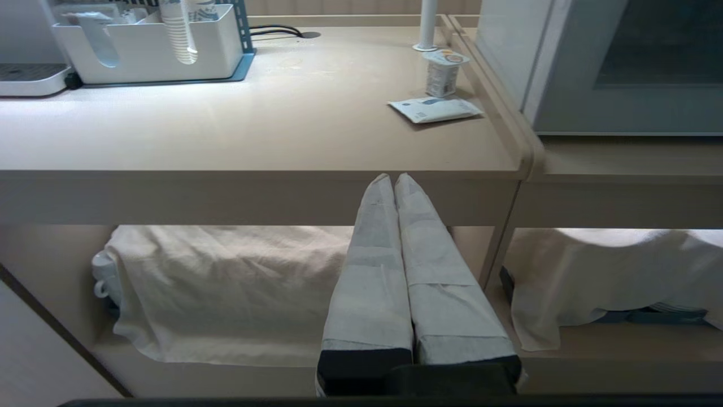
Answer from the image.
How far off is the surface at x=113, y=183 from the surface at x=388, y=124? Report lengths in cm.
38.3 cm
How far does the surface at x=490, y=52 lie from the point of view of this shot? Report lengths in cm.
67.1 cm
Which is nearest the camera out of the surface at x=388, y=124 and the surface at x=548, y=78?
The surface at x=548, y=78
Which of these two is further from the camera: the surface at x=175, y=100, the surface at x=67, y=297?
The surface at x=67, y=297
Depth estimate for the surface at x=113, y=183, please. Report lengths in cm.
47.9 cm
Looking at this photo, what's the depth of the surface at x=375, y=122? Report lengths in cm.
55.5 cm
